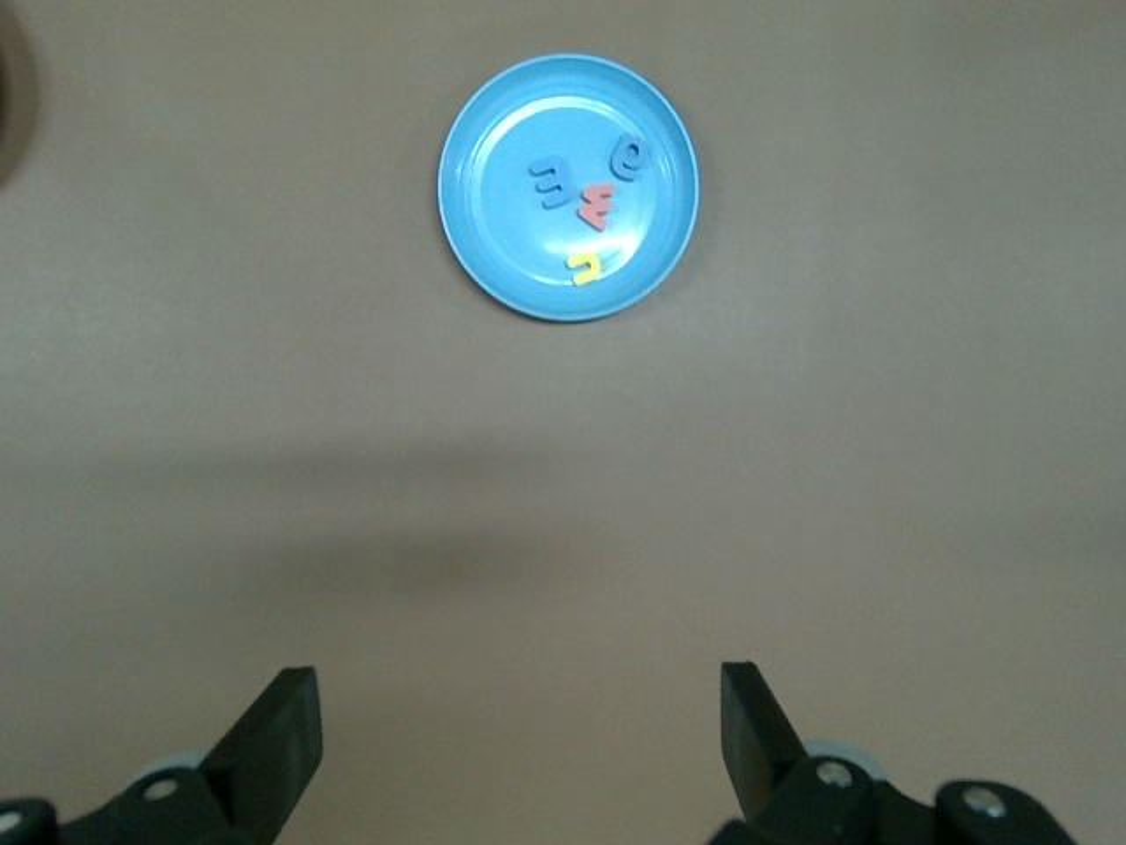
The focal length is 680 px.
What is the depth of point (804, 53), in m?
0.530
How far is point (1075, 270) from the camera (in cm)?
54.9
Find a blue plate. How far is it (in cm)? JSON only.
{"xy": [569, 175], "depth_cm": 53.1}
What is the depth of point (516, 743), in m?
0.573
